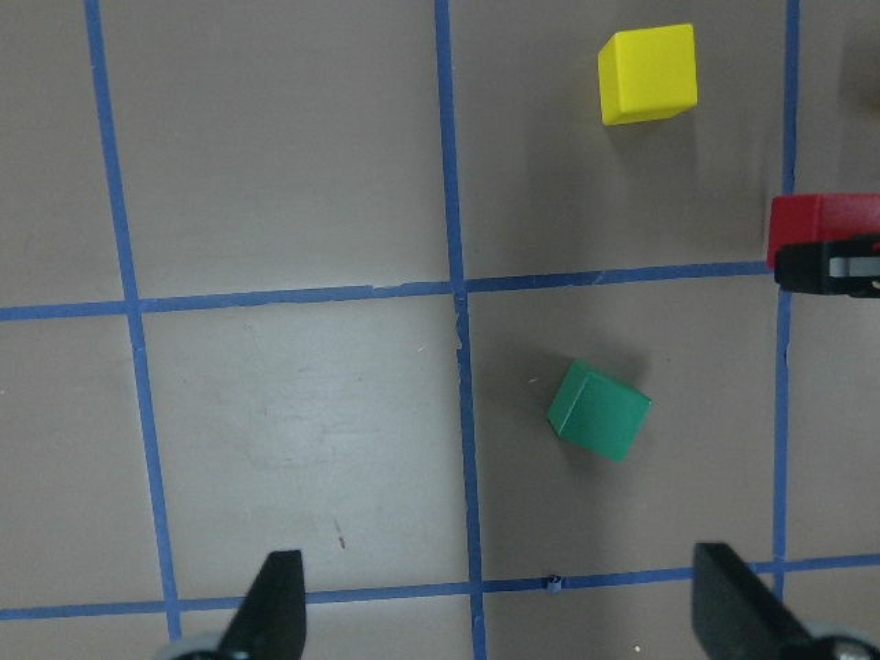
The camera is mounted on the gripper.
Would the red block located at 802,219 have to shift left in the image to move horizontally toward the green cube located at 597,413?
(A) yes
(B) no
A
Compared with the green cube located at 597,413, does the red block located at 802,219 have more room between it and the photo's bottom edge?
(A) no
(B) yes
B
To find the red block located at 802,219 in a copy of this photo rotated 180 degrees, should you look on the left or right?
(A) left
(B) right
A
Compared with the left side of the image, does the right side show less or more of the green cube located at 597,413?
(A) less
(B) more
B
